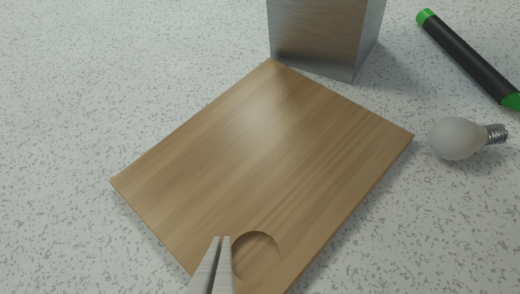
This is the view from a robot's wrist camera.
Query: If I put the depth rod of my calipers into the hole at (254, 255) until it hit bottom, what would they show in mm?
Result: 5
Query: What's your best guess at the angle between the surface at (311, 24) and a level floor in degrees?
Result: 90
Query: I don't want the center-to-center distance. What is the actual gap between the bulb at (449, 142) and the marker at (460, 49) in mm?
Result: 32
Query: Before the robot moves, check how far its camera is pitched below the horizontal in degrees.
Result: 54
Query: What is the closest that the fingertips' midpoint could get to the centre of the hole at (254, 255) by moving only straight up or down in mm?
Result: 21
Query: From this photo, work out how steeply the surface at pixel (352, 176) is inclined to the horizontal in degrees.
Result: 0
